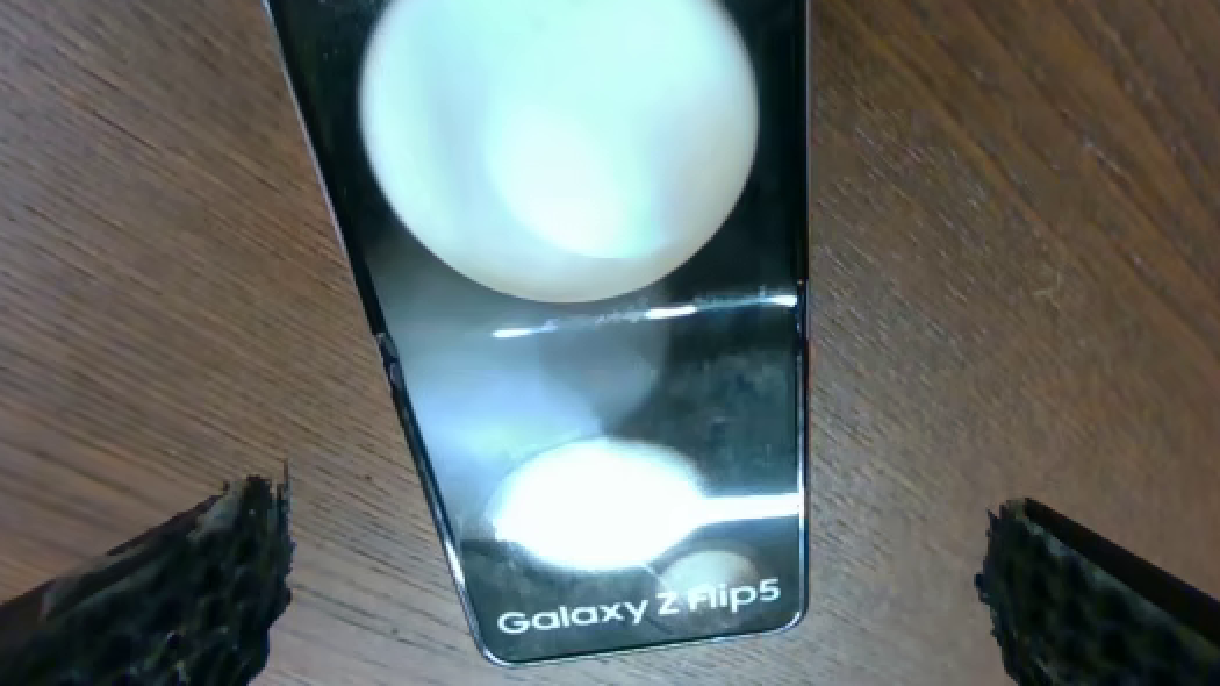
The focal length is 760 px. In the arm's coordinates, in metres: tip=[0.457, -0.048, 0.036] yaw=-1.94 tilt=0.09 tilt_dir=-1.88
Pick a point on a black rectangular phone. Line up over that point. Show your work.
Black rectangular phone: pixel (600, 405)
Going straight down, the gripper lands at: (627, 366)
Gap right in the picture ≈ -0.004 m
Gap up in the picture ≈ -0.008 m
Picture right, in the arm's axes = (cos(yaw), sin(yaw)) = (cos(-1.94), sin(-1.94)) = (-0.361, -0.933)
Picture up, in the arm's axes = (-sin(yaw), cos(yaw)) = (0.933, -0.361)
Move = gap right × picture right + gap up × picture up = -0.004 × (-0.361, -0.933) + (-0.008) × (0.933, -0.361) = (-0.006, 0.007) m
New position = tip + move = (0.457, -0.048) + (-0.006, 0.007) = (0.451, -0.041) m
Length of the move = √((-0.006)² + 0.007²) = 0.009 m
Lined up before the move (within 0.02 m)? 0.009 < 0.02, so yes
